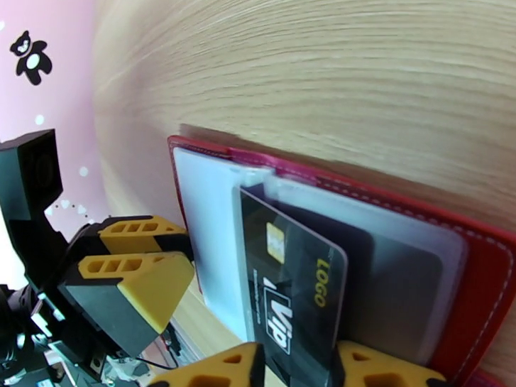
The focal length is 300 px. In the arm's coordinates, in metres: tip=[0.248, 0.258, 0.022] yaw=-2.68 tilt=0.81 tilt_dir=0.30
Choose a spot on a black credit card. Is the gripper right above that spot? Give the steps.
Black credit card: pixel (298, 295)
Where the gripper would land: (307, 350)
Error right in the image ≈ -0.005 m
Error up in the image ≈ 0.022 m
Image right, in the arm's axes = (cos(yaw), sin(yaw)) = (cos(-2.68), sin(-2.68)) = (-0.895, -0.445)
Image up, in the arm's axes = (-sin(yaw), cos(yaw)) = (0.445, -0.895)
Move = error right * image right + error up * image up = -0.005 * (-0.895, -0.445) + 0.022 * (0.445, -0.895) = (0.014, -0.017) m
Goal = tip + move = (0.248, 0.258) + (0.014, -0.017) = (0.262, 0.241) m
Length of the move = sqrt(0.014^2 + (-0.017)^2) = 0.022 m
Lined up (within 0.02 m)? 0.022 >= 0.02, so no
